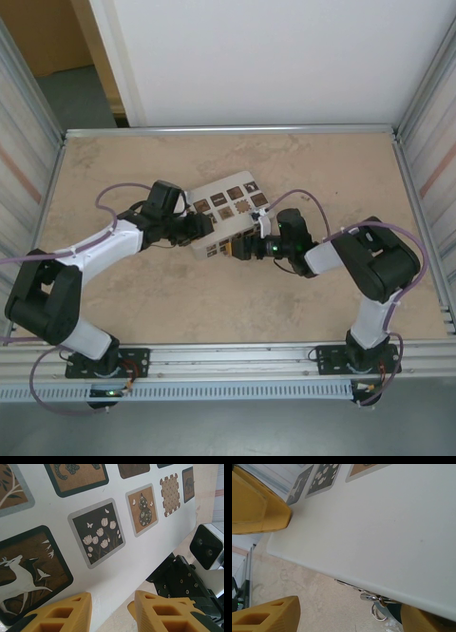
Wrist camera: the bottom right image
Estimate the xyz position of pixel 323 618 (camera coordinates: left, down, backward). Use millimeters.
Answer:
(22, 78, -182)

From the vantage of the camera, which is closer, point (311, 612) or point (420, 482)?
point (420, 482)

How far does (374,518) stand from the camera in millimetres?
56

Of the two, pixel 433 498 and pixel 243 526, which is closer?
pixel 433 498

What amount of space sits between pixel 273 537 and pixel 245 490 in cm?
6.0

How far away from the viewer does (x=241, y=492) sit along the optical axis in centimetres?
8.5

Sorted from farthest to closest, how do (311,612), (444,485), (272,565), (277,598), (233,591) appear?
(233,591) → (272,565) → (277,598) → (311,612) → (444,485)

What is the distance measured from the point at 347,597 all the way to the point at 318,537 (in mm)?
104

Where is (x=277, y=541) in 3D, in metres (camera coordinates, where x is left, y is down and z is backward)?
(0.051, -0.005, -0.128)

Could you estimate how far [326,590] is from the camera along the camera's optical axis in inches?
7.79

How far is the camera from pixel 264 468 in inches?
22.13

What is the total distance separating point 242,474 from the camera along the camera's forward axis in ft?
0.424

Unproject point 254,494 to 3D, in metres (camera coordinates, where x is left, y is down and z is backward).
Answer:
(0.048, -0.029, -0.088)

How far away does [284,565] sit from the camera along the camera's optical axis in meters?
0.328

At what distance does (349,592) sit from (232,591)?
42.7 centimetres

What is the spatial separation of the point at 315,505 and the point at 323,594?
0.129 m

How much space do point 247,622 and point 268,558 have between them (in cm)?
38.7

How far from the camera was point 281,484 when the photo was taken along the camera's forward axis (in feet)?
1.985

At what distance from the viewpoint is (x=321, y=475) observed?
0.370ft

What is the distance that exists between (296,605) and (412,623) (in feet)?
0.199

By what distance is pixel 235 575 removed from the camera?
66.2 cm

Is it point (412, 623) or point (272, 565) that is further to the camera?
point (272, 565)

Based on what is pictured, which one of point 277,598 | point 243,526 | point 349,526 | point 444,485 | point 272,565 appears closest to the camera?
point 444,485
